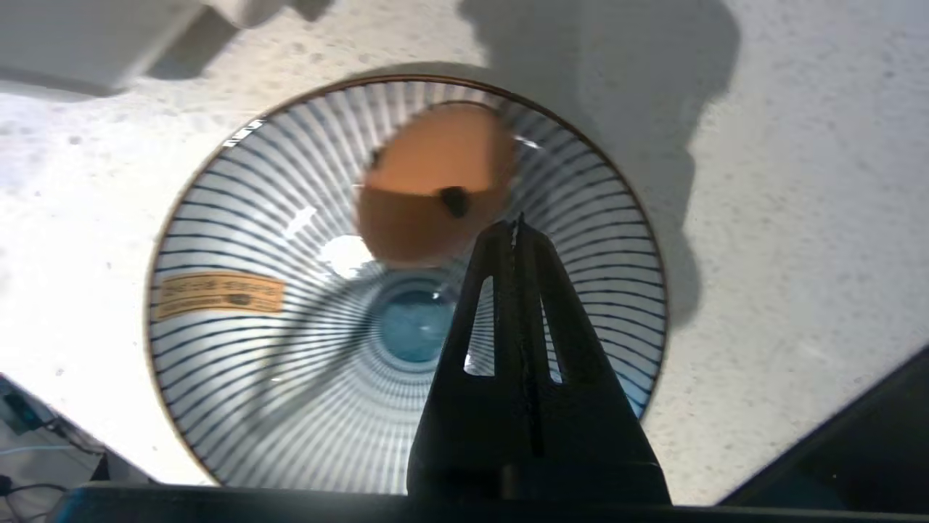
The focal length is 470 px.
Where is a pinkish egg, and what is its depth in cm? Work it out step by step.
Location: (435, 182)
Endpoints: (369, 250), (503, 120)
Apparent span = √((503 − 369)² + (250 − 120)²) = 187 px
Real span ≈ 6.8 cm
Depth = focal length × real span / apparent span = 470 × 6.8 / 187 = 17.1 cm
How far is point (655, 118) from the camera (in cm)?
18.4
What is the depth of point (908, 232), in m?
0.207
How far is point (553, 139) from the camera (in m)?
0.176
